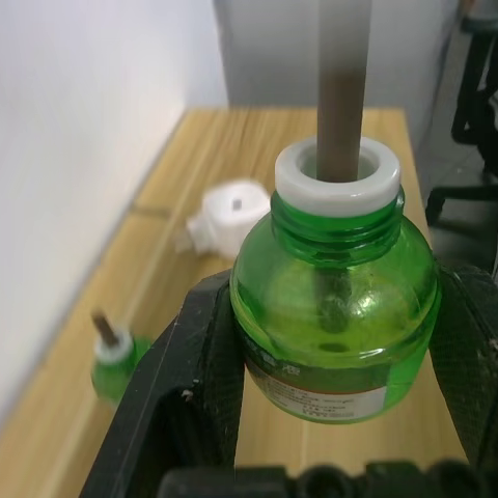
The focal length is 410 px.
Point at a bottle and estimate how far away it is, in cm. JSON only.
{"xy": [335, 291], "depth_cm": 7.2}
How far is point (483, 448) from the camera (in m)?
0.07
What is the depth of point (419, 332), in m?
0.08
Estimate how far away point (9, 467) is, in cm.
24.0
